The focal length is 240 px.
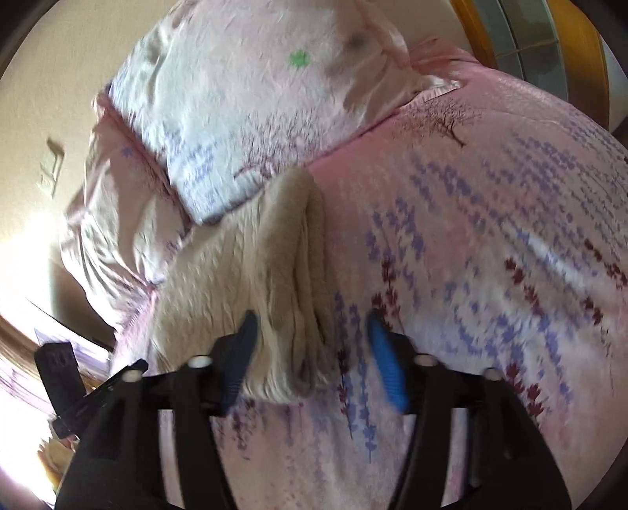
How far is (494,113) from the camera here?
0.166 metres

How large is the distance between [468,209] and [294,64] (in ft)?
0.769

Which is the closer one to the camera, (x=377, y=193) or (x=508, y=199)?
(x=508, y=199)

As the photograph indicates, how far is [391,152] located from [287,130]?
0.125 meters

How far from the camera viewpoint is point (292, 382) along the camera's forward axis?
0.122 meters

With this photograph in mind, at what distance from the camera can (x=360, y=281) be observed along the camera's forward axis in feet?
0.578

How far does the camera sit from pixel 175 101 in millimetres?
237

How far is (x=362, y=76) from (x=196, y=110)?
213mm

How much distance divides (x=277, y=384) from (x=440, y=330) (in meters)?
0.099

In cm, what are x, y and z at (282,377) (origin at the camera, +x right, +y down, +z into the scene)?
(-1.7, 6.8, 12.1)

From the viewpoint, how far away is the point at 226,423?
0.560 ft

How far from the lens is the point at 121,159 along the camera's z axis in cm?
29.4

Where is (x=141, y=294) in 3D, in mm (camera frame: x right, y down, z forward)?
(-403, 88, 448)

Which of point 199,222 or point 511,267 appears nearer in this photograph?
point 511,267

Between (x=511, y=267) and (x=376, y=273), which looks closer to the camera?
(x=511, y=267)

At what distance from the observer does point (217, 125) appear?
255 millimetres

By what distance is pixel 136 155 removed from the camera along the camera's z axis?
0.311 metres

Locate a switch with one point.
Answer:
(51, 164)
